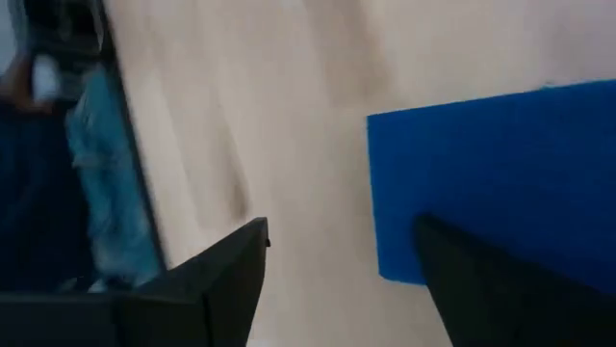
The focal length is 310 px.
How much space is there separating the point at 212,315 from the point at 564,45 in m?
0.125

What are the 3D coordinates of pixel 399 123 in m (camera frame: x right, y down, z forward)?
(0.032, -0.018, 0.109)

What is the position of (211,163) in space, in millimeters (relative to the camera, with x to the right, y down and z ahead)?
(-62, -7, 195)

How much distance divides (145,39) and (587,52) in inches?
9.76

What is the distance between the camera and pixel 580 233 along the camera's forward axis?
8.4 centimetres

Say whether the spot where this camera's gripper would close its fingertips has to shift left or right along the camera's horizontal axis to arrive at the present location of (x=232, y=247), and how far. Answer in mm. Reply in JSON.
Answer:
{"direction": "left", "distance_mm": 30}

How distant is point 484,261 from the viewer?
0.070m

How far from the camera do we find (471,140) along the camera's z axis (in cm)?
9.7

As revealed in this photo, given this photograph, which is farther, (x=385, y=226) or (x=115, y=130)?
(x=115, y=130)

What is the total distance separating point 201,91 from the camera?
19.4cm

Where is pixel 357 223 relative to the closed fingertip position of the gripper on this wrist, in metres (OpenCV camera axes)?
(0.012, 0.004, 0.033)

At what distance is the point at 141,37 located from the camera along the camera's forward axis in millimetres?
225

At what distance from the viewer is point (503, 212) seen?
0.094 metres

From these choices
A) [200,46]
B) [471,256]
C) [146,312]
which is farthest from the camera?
[200,46]

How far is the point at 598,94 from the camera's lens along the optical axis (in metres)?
0.078

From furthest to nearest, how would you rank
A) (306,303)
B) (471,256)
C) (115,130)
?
1. (115,130)
2. (306,303)
3. (471,256)

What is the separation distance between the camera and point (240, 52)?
0.172 metres

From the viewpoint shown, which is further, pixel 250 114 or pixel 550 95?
pixel 250 114

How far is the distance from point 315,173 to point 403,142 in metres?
0.054

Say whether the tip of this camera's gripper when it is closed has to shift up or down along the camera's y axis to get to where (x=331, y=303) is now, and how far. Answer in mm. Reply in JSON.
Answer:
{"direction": "down", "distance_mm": 45}

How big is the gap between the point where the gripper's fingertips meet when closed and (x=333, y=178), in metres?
0.041

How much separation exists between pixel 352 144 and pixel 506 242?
0.070 m

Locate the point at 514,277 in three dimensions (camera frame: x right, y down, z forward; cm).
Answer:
(4.2, 2.1, 6.3)

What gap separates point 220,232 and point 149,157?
0.296 feet

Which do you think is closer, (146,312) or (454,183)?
(146,312)

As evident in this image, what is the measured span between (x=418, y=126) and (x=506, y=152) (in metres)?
0.028

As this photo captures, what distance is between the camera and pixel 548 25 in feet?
0.319
